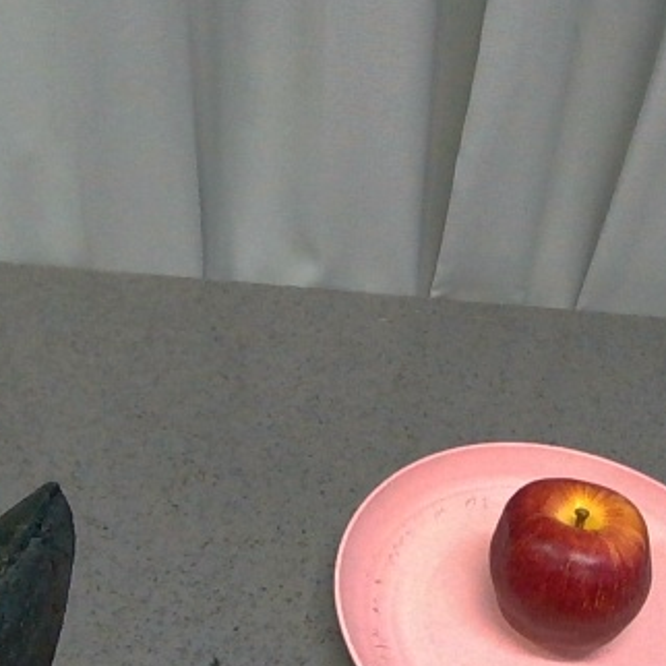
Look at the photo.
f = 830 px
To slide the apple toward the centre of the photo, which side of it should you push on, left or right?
right
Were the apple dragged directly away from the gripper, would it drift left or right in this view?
right
